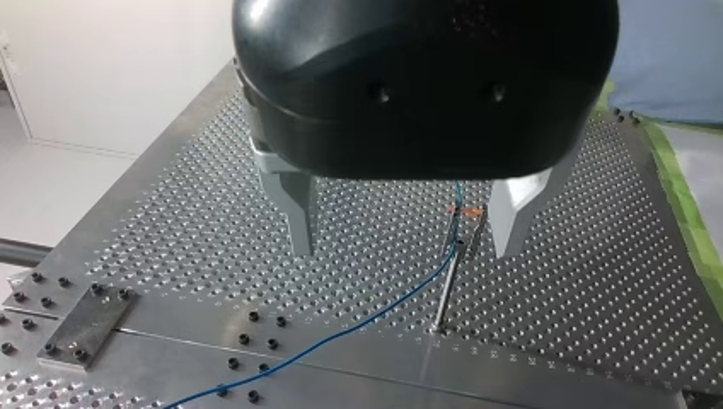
### Check which of the spot at pixel (34, 247) and the spot at pixel (653, 104) is farther from the camera.
the spot at pixel (653, 104)

### Check which of the spot at pixel (631, 72) and the spot at pixel (602, 186) is farther from the camera.
the spot at pixel (631, 72)

### Check which of the spot at pixel (609, 200) and the spot at pixel (70, 169) is farther from the camera.
the spot at pixel (70, 169)

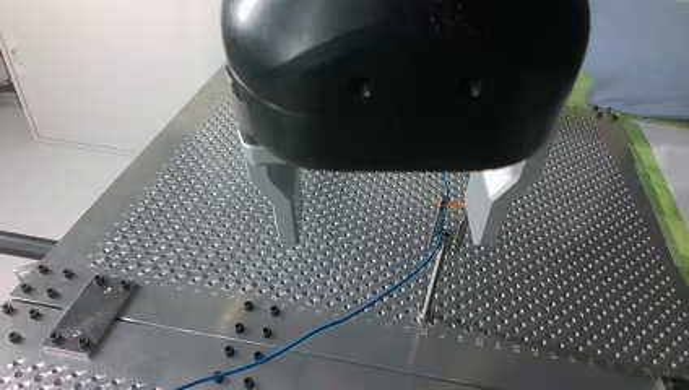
### Check which of the spot at pixel (182, 242) and the spot at pixel (626, 43) is farther from the camera.
the spot at pixel (626, 43)

### Check which of the spot at pixel (394, 186) and the spot at pixel (546, 278) is farther from the camera.
the spot at pixel (394, 186)

### Check which of the spot at pixel (317, 311) and the spot at pixel (4, 104) is farther from the camera.
the spot at pixel (4, 104)

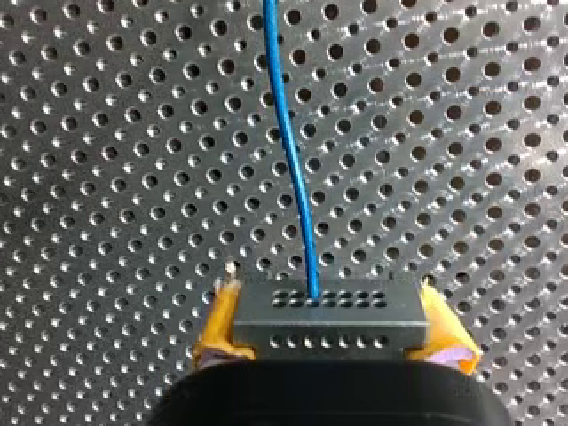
### Check which of the spot at pixel (322, 396) and the spot at pixel (224, 190) is farther from the camera.
the spot at pixel (224, 190)

### Check which of the spot at pixel (377, 68) and the spot at pixel (102, 377) is farther from the camera.
the spot at pixel (102, 377)

### Check which of the spot at pixel (118, 183) and the spot at pixel (435, 66) is farther from the camera.
the spot at pixel (118, 183)

